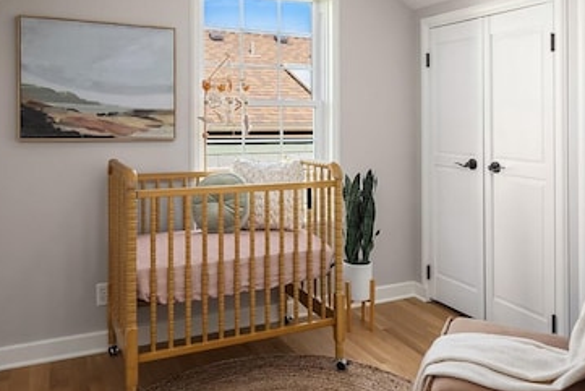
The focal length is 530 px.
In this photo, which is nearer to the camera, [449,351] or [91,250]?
[449,351]

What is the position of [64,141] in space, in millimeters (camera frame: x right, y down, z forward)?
(-1213, -286, 2774)

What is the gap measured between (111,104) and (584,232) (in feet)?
8.53

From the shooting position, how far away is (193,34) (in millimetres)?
3045

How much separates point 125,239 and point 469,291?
7.54 feet

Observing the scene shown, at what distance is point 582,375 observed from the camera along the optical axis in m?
1.48

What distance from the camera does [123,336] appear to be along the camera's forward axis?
7.68 ft

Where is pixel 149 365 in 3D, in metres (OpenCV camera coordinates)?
(-0.75, 0.89, 2.80)

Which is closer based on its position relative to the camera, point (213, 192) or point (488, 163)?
point (213, 192)

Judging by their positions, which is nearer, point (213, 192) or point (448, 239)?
point (213, 192)

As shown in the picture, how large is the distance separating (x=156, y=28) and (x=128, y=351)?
174 cm

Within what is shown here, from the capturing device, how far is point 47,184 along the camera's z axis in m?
2.77

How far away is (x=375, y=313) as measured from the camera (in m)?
3.58

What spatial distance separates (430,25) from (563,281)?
1.87m

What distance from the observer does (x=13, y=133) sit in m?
2.68

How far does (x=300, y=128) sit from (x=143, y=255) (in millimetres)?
1507

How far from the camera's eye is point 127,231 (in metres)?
2.22

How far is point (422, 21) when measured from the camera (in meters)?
3.67

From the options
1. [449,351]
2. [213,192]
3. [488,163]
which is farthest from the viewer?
[488,163]

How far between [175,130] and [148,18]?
65cm

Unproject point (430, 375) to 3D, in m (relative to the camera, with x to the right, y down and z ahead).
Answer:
(0.42, 0.55, 1.65)

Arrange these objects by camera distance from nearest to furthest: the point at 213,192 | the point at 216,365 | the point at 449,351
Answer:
the point at 449,351
the point at 213,192
the point at 216,365

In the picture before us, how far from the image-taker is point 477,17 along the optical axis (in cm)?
328
